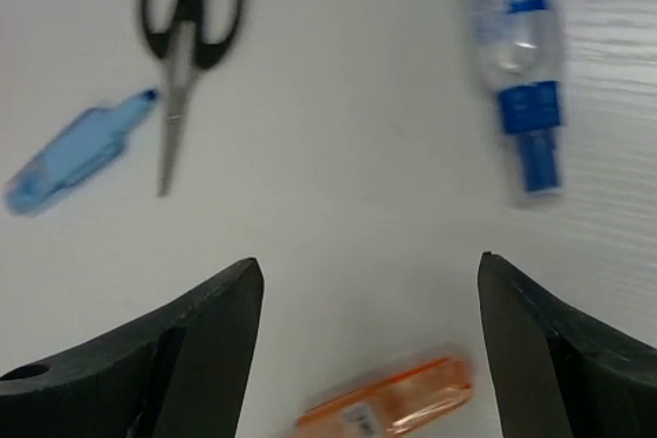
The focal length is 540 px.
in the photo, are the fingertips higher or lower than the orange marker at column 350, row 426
In the photo, the fingertips appear higher than the orange marker at column 350, row 426.
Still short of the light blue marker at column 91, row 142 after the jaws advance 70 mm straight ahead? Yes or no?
yes
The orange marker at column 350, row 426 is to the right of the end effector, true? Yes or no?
no
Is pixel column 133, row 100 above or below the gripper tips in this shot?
In the shot, pixel column 133, row 100 is above the gripper tips.
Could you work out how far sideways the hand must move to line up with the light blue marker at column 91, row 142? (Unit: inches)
It's 5.6 in to the left.
